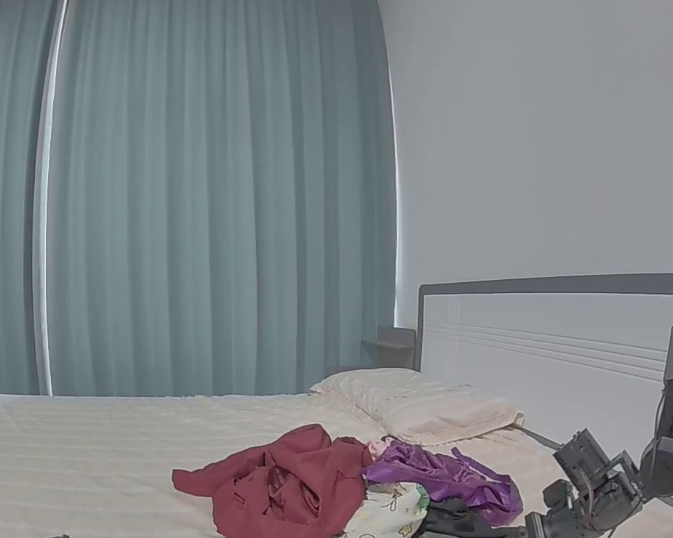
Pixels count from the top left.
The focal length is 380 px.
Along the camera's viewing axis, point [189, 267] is 1.71m out.
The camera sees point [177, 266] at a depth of 1.69m.
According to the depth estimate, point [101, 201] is 1.61m from the camera.
